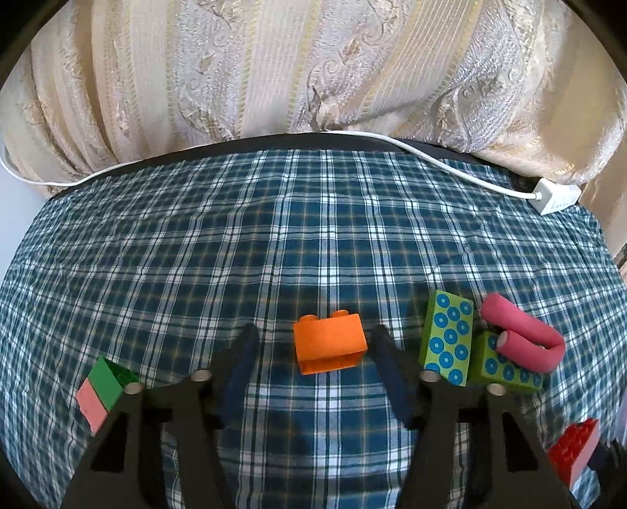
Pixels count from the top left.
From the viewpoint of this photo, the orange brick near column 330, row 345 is 10 centimeters away.
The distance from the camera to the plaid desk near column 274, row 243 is 18 centimeters.
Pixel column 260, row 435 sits 10 centimeters from the camera.
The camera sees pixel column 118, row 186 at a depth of 25 centimeters.
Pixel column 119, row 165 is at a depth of 29 centimeters.
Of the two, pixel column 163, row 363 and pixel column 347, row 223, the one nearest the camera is pixel column 163, row 363.
